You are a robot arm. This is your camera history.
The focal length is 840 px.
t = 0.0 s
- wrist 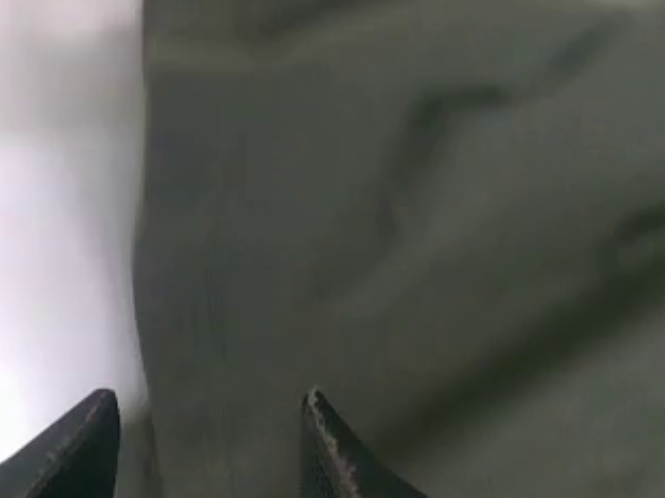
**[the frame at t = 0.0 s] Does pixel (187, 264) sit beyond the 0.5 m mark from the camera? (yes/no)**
No

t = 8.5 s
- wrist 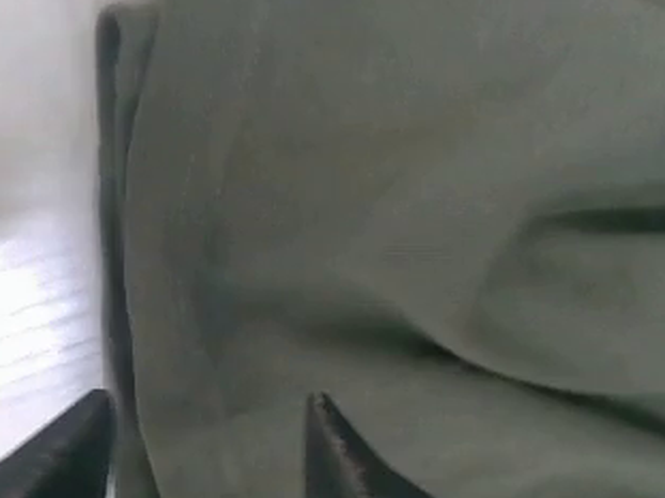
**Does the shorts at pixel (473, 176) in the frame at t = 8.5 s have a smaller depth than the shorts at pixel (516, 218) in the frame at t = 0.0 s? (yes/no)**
Yes

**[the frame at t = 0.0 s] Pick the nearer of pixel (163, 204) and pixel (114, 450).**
pixel (114, 450)

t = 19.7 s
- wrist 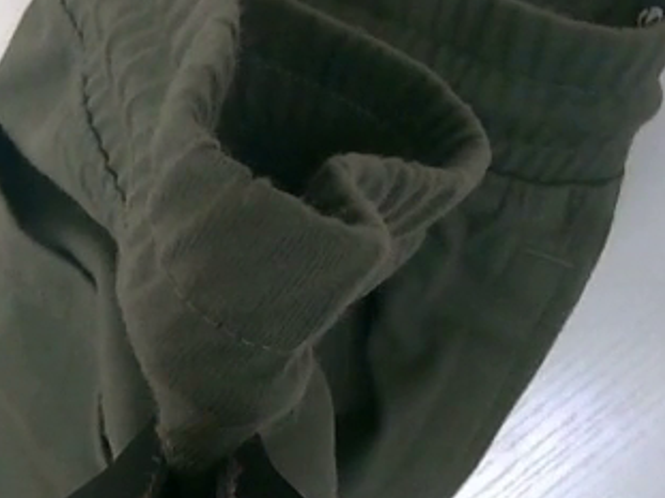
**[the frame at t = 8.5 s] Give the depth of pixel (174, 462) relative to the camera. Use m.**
0.194

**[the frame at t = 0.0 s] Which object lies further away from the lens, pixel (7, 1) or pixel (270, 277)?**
pixel (270, 277)

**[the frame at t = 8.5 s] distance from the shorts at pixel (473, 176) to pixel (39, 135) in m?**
0.099

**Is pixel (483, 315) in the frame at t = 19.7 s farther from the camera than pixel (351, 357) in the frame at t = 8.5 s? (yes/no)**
Yes

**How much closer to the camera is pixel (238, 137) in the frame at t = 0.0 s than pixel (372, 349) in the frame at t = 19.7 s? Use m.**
0.041

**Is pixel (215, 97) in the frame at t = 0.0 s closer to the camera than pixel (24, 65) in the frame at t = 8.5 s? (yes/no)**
No

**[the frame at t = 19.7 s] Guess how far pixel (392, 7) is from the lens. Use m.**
0.238

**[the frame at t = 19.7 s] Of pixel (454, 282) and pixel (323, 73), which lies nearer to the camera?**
pixel (323, 73)

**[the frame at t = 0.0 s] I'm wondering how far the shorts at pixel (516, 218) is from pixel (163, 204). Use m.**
0.102

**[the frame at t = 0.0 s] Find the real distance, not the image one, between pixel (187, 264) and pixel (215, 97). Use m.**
0.043

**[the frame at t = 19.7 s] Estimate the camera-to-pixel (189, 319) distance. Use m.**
0.112

